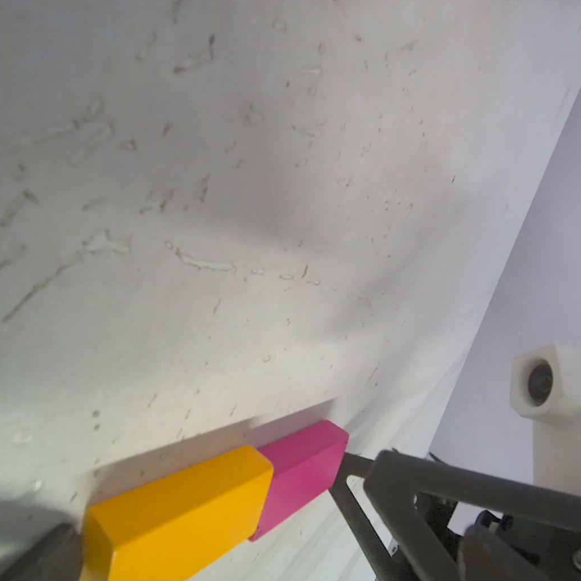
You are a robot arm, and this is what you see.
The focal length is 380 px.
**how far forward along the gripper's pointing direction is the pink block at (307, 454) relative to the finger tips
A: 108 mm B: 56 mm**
B

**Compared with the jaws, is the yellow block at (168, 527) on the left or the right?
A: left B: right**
A

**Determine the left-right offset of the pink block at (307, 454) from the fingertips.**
14 mm to the right.

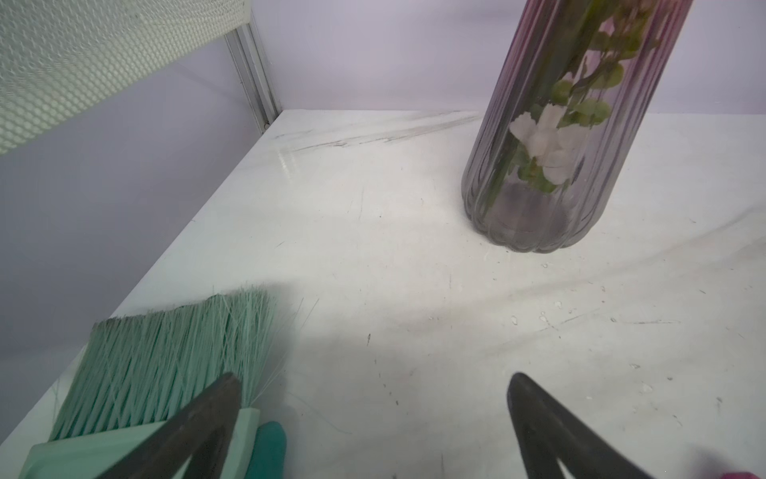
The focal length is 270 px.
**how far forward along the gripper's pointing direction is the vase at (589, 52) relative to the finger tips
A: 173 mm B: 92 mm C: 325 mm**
B

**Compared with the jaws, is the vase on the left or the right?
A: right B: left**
A

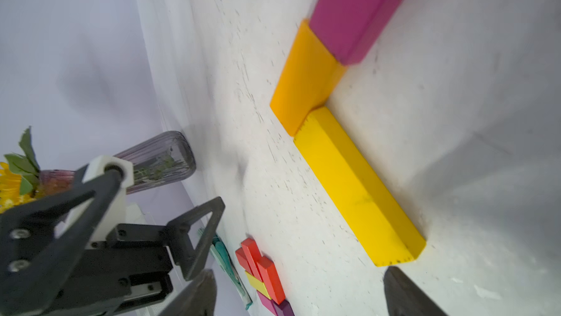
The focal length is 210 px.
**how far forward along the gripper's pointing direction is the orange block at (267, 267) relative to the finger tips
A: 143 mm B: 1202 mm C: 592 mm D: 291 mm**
A

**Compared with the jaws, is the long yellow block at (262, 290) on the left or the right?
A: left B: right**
A

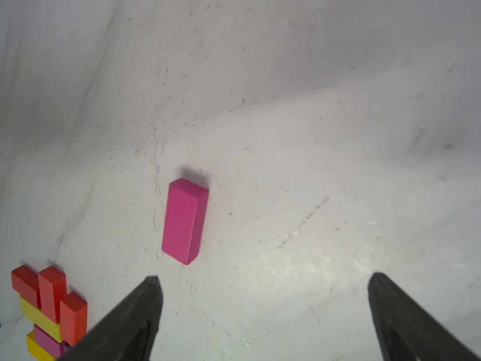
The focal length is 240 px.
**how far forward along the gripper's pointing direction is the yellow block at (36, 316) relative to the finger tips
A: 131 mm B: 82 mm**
A

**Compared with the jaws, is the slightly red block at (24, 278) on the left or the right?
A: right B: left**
B

